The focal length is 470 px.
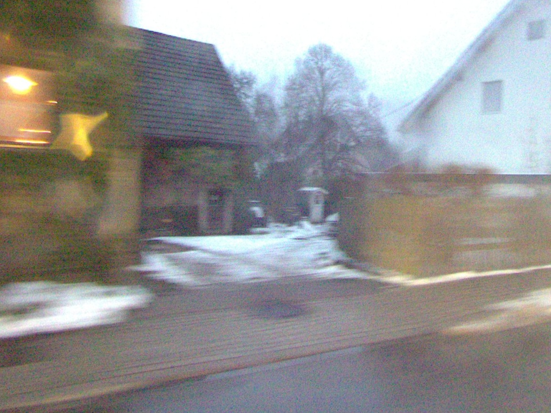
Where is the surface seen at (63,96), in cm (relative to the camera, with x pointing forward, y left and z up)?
(656, 278, 141)

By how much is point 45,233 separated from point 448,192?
5.68 m

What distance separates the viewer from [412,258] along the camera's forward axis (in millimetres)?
6870

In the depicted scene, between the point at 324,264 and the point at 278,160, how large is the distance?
1809 cm

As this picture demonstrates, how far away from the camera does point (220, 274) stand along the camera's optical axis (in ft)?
31.5

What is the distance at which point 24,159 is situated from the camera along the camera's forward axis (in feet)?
20.8

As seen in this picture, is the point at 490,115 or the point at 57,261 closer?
the point at 57,261

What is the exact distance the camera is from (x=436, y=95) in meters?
20.4

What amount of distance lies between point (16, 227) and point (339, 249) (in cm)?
590

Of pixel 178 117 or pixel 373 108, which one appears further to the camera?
pixel 373 108

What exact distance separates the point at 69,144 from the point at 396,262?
4939 millimetres

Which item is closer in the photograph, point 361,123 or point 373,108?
point 361,123

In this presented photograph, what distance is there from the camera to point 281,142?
27856 mm

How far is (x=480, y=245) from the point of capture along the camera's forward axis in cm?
746

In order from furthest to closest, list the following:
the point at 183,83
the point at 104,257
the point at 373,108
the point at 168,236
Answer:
the point at 373,108
the point at 183,83
the point at 168,236
the point at 104,257

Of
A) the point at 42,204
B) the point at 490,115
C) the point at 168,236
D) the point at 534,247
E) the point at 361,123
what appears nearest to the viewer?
the point at 42,204

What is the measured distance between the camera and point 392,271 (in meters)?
7.28

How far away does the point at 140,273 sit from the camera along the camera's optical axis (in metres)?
9.30

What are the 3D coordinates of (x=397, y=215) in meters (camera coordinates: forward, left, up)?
(7.25, -1.92, -0.15)

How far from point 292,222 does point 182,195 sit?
20.9 feet

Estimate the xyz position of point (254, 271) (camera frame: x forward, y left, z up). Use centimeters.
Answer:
(962, 40, -125)

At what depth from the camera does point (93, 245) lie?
6.75m

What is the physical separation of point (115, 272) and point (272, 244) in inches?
304
